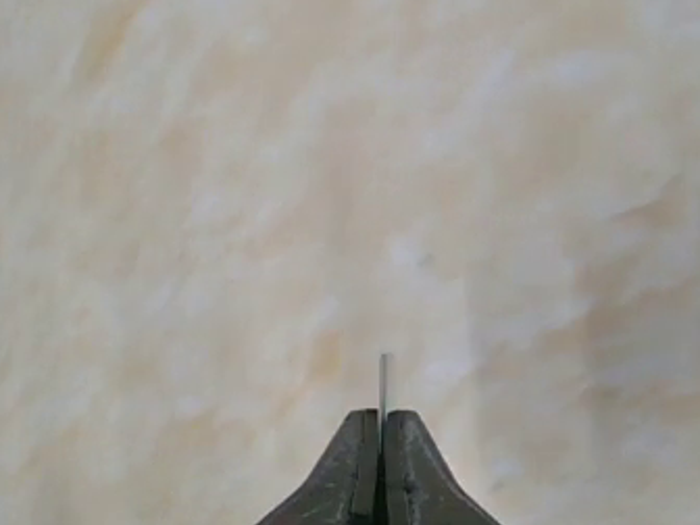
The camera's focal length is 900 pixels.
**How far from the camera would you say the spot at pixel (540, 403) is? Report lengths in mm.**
Looks like 297 mm.

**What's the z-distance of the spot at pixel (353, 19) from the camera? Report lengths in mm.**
Maybe 361 mm.

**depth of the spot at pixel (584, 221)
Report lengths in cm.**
Maybe 29.4 cm.

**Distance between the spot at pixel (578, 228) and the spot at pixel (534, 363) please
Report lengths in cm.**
I'd say 4.8 cm.

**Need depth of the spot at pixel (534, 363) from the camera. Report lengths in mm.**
The depth is 300 mm.

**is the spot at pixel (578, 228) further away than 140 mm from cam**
Yes

